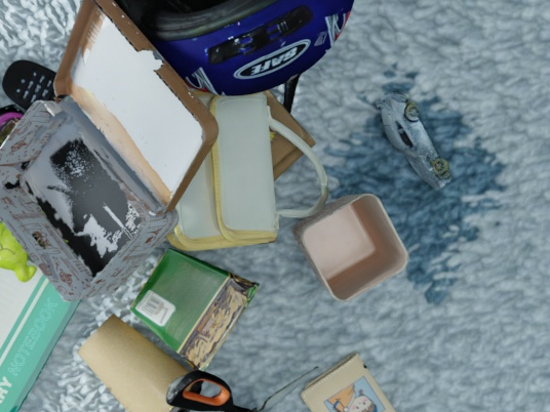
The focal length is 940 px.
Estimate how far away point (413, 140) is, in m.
1.014
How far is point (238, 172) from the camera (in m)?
0.951
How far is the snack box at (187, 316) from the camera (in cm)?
101.8
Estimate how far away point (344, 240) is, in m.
0.972
